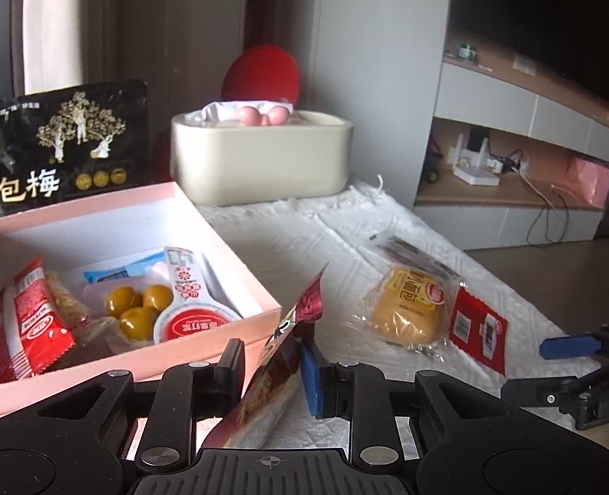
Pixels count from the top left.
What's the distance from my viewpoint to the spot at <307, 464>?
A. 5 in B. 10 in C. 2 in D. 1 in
C

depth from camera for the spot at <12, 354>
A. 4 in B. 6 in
B

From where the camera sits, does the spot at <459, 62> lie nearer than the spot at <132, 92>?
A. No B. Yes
A

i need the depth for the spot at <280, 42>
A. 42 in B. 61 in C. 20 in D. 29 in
A

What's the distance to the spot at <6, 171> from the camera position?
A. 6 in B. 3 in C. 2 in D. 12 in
D

